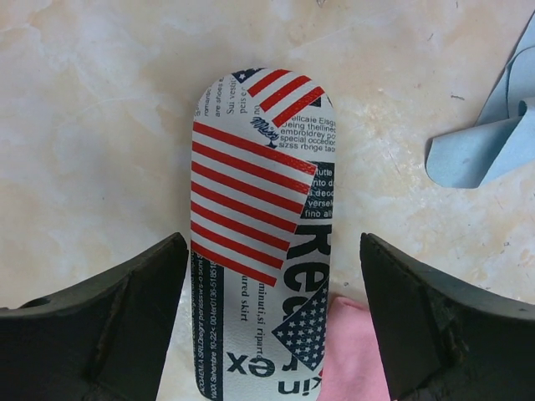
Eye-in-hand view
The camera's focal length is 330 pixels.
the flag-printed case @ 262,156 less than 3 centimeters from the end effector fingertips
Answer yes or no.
no

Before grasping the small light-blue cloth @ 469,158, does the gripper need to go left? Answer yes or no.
no

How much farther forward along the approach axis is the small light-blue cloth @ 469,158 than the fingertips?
around 4.0 centimeters

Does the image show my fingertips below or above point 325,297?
above

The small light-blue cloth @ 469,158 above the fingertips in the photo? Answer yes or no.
yes

